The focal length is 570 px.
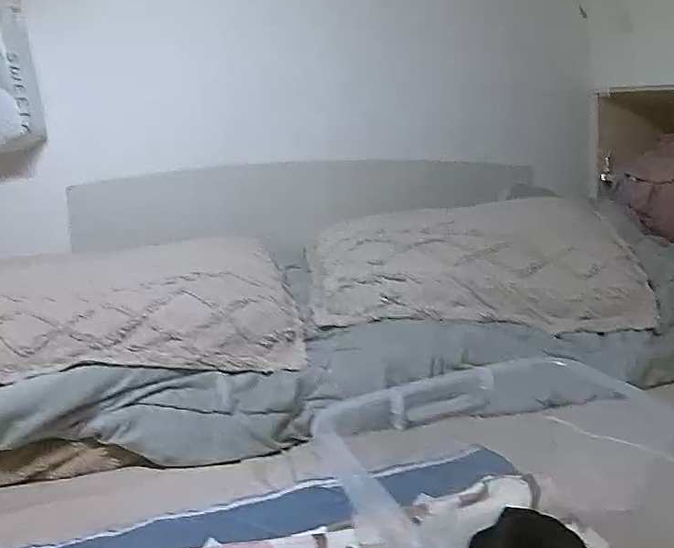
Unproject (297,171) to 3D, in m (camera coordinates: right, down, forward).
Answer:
(-0.091, -0.238, 1.284)

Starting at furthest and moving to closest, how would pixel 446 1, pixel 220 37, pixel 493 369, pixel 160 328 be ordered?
pixel 446 1 > pixel 220 37 > pixel 160 328 > pixel 493 369

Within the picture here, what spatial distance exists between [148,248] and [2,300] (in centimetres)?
29.8

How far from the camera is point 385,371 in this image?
33.76 inches

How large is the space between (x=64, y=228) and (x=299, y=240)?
534mm

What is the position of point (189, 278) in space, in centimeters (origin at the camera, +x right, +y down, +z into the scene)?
(-23.7, 0.0, 89.8)

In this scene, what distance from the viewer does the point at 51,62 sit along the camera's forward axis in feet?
3.54

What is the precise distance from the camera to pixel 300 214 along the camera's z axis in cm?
129.5

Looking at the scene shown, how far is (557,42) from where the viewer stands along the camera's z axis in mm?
1443

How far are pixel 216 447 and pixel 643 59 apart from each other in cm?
141.3

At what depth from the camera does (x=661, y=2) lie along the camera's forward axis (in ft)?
3.92

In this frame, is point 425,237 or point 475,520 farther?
point 425,237

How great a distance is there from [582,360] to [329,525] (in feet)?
1.95

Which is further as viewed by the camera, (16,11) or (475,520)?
(16,11)

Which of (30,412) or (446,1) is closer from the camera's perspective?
(30,412)

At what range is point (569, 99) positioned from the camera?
148.5 centimetres

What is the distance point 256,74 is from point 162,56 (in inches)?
8.45

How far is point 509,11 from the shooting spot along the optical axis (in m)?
1.38

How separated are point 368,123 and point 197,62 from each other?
0.42 meters

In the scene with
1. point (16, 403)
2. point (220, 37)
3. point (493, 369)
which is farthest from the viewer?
point (220, 37)

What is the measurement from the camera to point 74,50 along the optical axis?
1.09 m

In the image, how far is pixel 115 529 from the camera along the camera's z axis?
60.3 centimetres

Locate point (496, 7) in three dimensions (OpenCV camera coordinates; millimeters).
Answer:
(404, -745, 1373)
